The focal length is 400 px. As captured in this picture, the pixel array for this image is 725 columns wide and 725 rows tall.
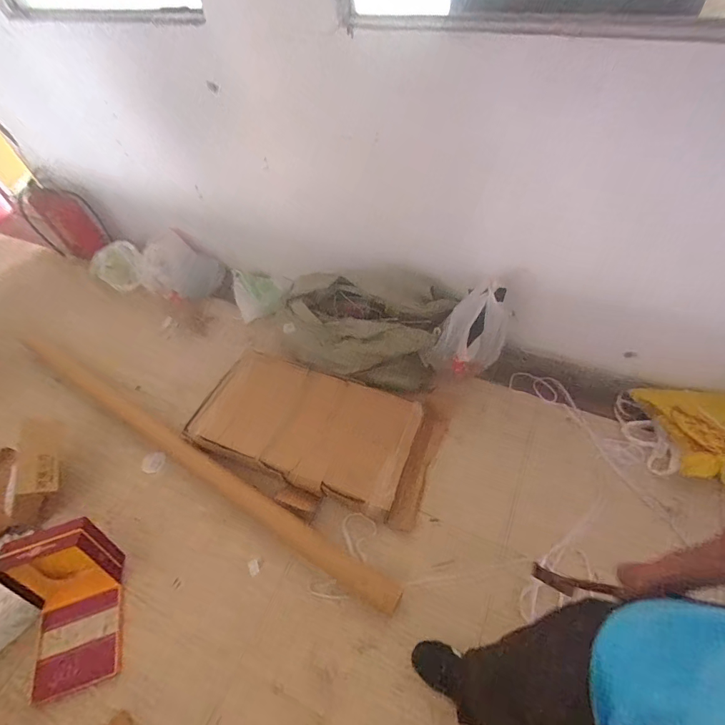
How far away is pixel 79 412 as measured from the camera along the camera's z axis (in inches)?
61.83

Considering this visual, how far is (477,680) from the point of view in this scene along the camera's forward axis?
2.883ft

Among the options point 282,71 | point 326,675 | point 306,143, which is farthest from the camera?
point 306,143

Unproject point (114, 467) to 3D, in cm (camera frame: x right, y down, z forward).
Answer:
(-89.2, 38.0, 144.0)

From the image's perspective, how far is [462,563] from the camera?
119.7 centimetres

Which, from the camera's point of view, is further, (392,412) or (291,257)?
(291,257)

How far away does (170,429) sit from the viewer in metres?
1.508

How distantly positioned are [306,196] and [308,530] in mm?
1256

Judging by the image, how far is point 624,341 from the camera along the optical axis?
1431 millimetres

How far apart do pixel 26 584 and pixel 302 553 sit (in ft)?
2.645

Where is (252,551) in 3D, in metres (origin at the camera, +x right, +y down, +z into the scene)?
(-0.342, 0.589, 1.244)

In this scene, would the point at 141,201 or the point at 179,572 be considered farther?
the point at 141,201

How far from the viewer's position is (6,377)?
1756 mm

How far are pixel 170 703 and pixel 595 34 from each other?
188.1 cm

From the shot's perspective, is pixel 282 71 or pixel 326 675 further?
pixel 282 71

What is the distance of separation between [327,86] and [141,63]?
2.385 ft

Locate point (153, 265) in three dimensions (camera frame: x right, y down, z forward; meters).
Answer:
(-0.954, -0.442, 1.824)

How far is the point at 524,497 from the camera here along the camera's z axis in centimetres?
131.3

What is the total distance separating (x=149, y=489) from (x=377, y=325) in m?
0.995

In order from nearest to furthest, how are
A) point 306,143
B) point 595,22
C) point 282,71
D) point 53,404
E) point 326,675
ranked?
point 595,22, point 326,675, point 282,71, point 306,143, point 53,404

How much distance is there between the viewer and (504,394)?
1.456m

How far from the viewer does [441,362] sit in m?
1.480

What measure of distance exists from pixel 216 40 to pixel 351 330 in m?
0.987
